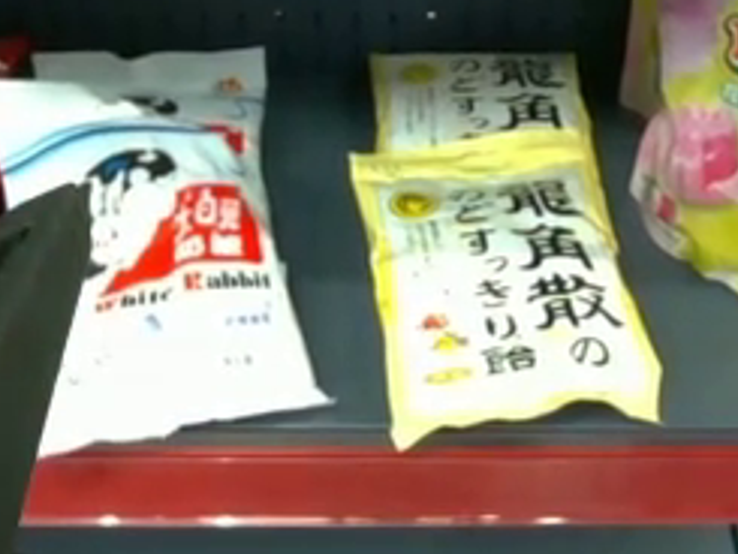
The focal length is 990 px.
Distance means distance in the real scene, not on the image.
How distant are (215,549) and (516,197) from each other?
0.43m

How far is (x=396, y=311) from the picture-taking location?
472 mm

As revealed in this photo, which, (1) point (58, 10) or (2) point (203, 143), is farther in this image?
(1) point (58, 10)

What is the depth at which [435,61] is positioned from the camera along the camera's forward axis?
0.61 meters

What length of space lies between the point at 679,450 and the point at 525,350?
0.273 feet

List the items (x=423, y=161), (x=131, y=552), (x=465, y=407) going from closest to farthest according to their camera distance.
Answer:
1. (x=465, y=407)
2. (x=423, y=161)
3. (x=131, y=552)

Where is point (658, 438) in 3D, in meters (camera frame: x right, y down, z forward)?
(0.130, 0.073, 0.446)

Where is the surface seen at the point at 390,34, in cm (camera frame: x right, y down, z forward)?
(1.3, -15.0, 61.6)

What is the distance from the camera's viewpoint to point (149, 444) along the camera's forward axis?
1.434ft

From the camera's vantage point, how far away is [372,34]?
2.022 ft

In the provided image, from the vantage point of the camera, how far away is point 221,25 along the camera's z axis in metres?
0.61

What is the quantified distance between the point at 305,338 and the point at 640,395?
0.16 meters

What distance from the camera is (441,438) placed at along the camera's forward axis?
1.439 ft

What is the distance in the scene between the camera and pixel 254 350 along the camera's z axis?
443 mm

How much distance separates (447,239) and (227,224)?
0.11 metres

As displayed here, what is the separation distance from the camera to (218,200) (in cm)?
47.0

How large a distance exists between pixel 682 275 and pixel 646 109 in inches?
5.07

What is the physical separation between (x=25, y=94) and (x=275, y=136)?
5.74 inches

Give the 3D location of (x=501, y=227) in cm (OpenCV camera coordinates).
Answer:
(6.6, -2.5, 49.8)

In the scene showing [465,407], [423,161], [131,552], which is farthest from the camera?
[131,552]

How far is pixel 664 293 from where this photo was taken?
50.6 centimetres

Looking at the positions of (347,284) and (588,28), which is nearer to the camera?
(347,284)
